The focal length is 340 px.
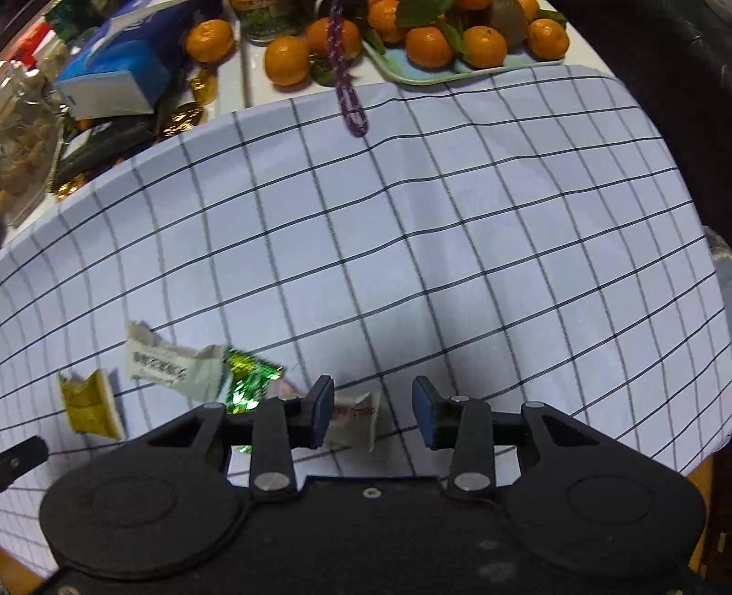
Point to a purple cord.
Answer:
(349, 100)

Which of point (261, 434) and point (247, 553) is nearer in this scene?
point (247, 553)

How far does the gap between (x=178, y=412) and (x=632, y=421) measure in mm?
310

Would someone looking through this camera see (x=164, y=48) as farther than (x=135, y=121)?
No

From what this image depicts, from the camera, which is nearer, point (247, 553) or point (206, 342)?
point (247, 553)

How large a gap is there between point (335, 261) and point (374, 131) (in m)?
0.097

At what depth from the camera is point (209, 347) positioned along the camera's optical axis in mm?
179

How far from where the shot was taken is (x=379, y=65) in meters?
0.219

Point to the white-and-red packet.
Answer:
(354,419)

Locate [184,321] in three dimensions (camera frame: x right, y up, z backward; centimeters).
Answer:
(-12.4, -1.4, -19.8)

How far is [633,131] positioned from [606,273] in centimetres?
16.2

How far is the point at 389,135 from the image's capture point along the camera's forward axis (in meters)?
0.215

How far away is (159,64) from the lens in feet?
0.591

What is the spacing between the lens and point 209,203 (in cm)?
21.2

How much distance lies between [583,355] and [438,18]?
0.863ft

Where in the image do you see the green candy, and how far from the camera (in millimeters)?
(249, 380), 182 millimeters

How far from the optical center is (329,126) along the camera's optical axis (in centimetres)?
21.7

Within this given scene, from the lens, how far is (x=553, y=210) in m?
0.208

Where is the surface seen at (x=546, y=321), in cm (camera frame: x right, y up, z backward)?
(10.7, -1.3, -19.4)

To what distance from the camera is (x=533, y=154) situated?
0.217 metres
